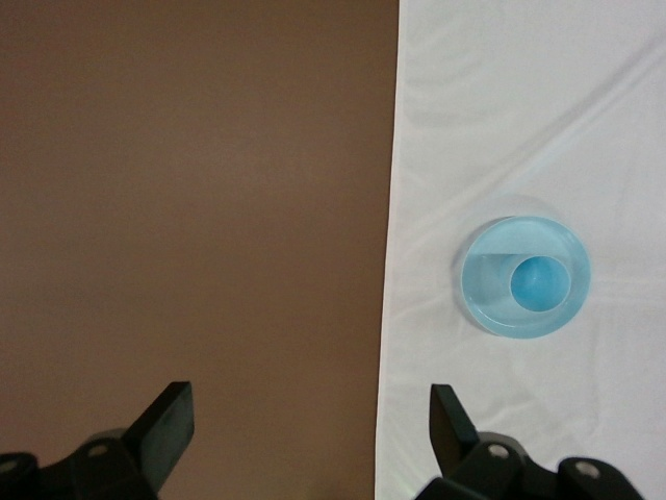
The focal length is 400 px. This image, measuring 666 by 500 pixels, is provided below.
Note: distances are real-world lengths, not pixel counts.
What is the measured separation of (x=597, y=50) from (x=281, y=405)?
708 mm

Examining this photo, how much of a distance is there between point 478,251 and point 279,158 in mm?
330

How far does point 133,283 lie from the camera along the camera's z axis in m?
0.664

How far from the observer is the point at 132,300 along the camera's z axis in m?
0.668

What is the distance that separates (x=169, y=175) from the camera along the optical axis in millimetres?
634

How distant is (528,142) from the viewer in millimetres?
577

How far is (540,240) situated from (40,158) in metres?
0.798

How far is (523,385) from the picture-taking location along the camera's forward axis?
0.624 m

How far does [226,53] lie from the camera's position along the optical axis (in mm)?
601

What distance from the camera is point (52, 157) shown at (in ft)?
2.130

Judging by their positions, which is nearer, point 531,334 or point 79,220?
point 531,334

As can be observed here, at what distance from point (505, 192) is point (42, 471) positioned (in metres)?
0.602

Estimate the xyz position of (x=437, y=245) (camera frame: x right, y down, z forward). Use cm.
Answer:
(15.3, -1.4, 60.9)

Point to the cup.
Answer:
(538,283)

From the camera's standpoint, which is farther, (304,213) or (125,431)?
(304,213)

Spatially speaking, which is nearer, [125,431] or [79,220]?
[125,431]

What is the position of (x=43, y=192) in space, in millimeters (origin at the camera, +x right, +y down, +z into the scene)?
(-483, -103, 659)

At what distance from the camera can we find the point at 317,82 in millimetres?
594
